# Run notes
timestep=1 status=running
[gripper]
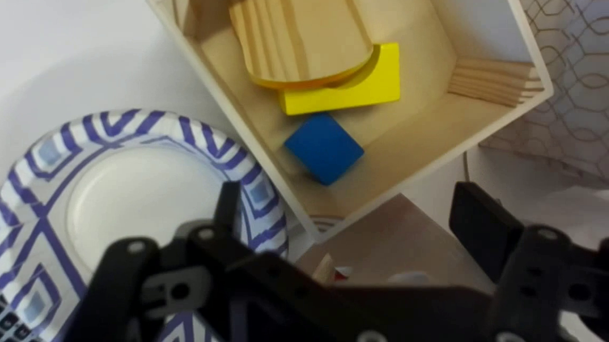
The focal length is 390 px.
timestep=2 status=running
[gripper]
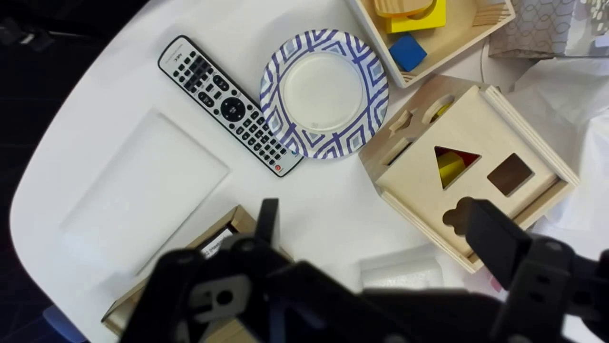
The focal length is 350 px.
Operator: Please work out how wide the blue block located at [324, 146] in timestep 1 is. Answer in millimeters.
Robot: 35 millimeters
